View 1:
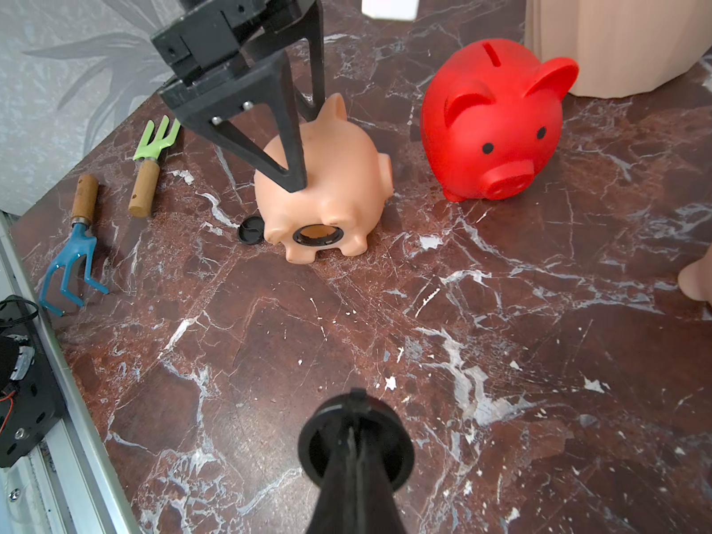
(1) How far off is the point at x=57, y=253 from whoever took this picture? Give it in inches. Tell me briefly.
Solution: About 16.1 inches from the camera.
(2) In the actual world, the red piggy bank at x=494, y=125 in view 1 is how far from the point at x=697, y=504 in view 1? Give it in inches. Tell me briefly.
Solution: About 9.8 inches, straight-line.
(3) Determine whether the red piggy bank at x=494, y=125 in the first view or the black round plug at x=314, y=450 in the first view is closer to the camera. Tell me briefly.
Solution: The black round plug, I think.
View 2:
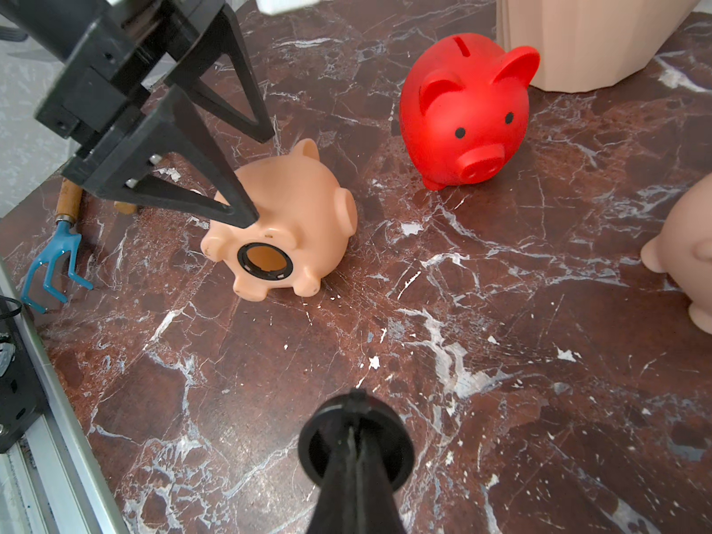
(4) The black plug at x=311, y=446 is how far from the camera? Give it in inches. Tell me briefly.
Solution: About 3.7 inches from the camera.
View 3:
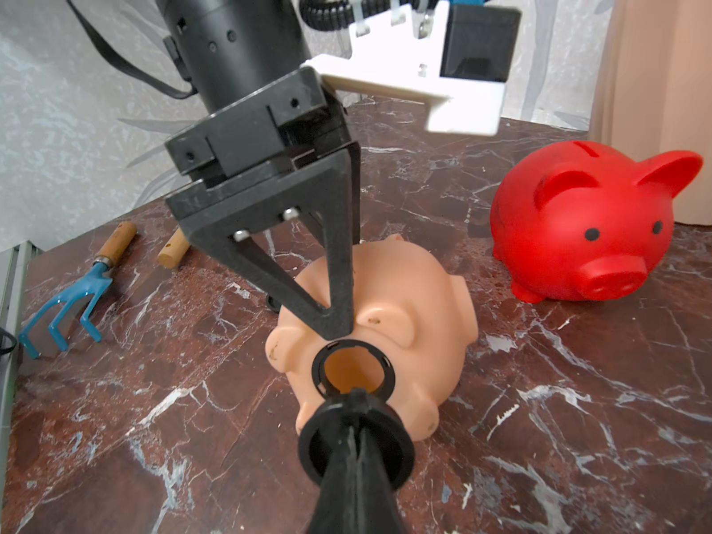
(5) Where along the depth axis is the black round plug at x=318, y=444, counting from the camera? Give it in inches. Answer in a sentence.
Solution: Its depth is about 3.7 inches.
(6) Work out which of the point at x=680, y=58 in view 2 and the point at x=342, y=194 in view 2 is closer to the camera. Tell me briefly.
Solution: The point at x=342, y=194 in view 2, I think.
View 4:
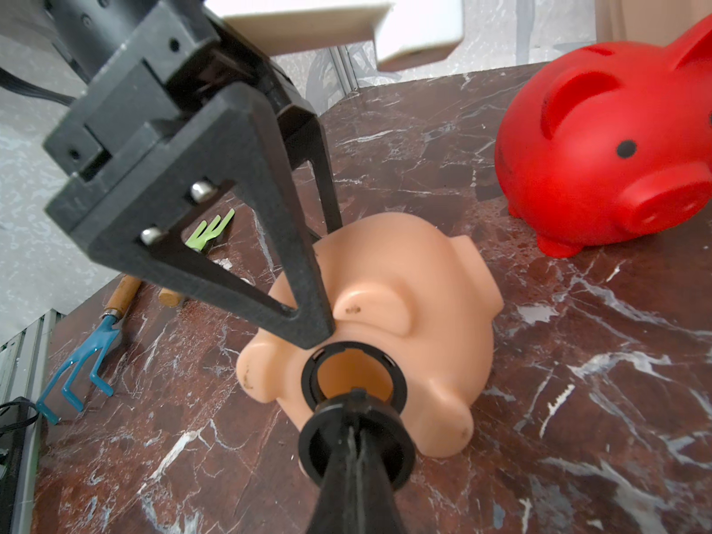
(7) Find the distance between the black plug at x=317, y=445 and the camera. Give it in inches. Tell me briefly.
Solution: Somewhere near 3.7 inches.
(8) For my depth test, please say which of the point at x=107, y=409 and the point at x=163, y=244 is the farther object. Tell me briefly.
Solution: Farther: the point at x=107, y=409
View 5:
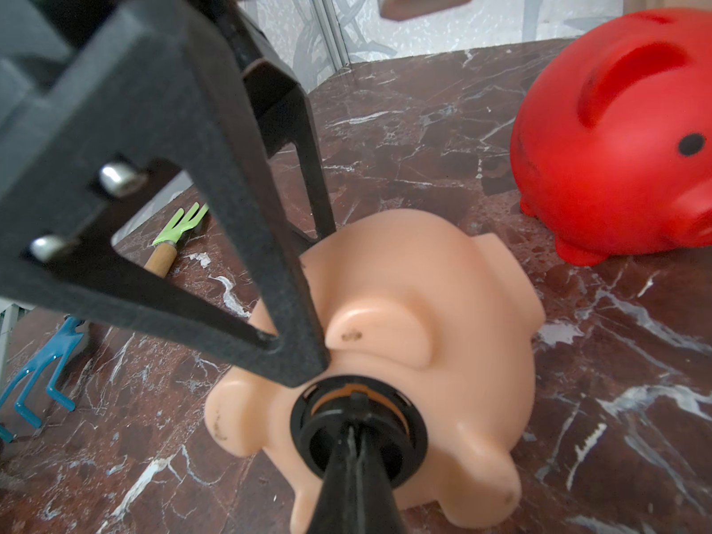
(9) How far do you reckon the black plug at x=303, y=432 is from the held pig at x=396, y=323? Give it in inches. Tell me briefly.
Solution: About 1.7 inches apart.
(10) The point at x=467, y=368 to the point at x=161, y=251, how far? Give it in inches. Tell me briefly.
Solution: 14.6 inches or so.
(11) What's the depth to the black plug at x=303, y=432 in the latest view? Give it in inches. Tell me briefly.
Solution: Close to 3.5 inches.
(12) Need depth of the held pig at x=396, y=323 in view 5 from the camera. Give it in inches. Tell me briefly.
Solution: Depth: 3.1 inches.
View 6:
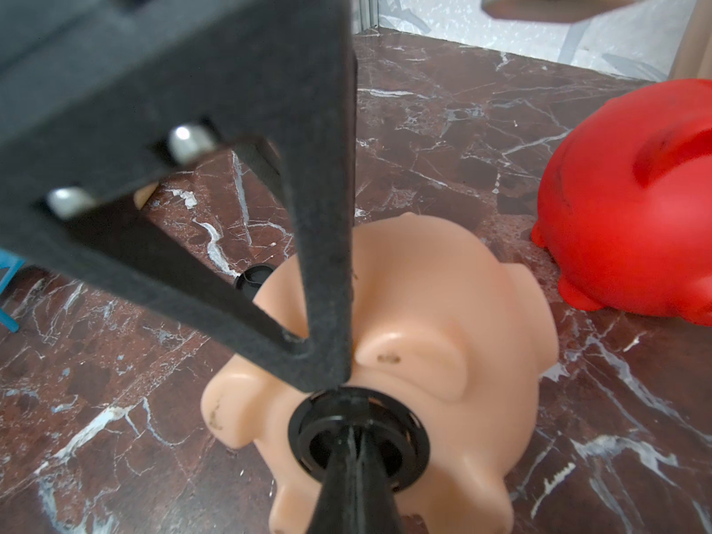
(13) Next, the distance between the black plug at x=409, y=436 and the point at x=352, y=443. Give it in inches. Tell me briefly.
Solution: Straight line: 0.6 inches.
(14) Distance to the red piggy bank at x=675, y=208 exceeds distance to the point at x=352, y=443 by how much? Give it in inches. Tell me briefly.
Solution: 1.5 inches farther.
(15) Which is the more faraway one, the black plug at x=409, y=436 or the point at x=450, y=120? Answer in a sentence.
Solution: It's the point at x=450, y=120.
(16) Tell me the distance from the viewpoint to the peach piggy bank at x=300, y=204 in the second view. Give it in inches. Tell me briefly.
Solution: 8.8 inches from the camera.
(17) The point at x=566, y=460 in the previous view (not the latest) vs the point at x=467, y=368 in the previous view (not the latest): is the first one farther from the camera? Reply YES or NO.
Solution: YES
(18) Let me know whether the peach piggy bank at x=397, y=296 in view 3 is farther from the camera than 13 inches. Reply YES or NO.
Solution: NO
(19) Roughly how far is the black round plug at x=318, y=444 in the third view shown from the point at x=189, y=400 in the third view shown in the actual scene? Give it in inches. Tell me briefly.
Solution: About 7.8 inches.
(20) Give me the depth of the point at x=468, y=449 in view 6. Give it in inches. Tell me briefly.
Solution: Looks like 3.5 inches.
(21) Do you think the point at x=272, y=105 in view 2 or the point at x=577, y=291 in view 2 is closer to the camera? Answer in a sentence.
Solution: The point at x=577, y=291 in view 2 is closer.
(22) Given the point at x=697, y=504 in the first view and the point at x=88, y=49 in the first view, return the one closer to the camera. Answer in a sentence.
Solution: The nearer one is the point at x=697, y=504 in the first view.
